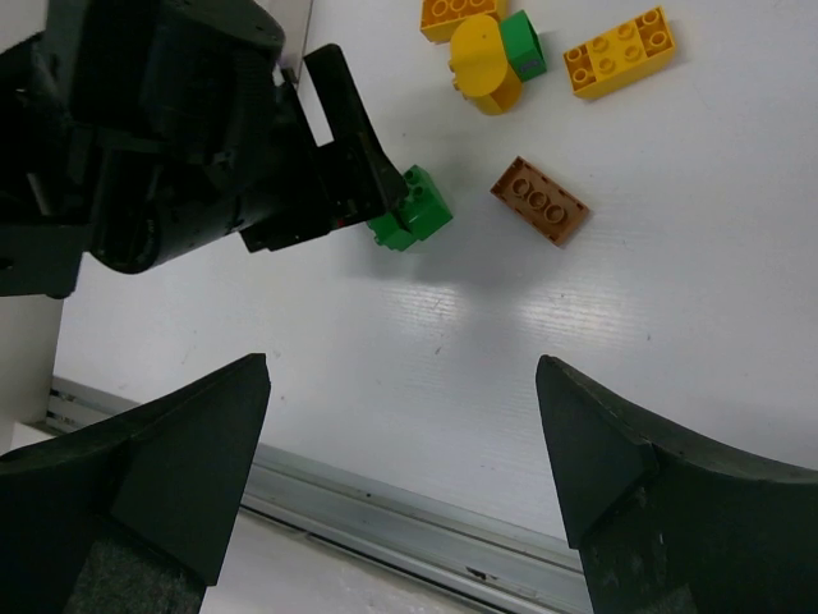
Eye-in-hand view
[request] To centre the yellow brick at x=626, y=54 in the photo, should the camera be panned right or left?
[reply] right
[request] To centre the yellow brick at x=626, y=54 in the photo, should the camera be panned left or right?
[reply] right
